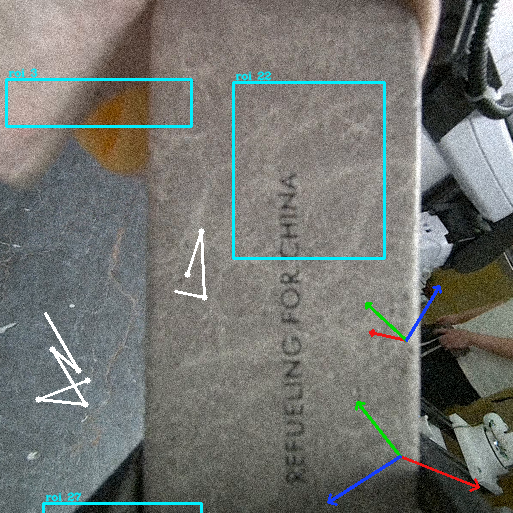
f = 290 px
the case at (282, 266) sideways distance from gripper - left 0.1 centimeters
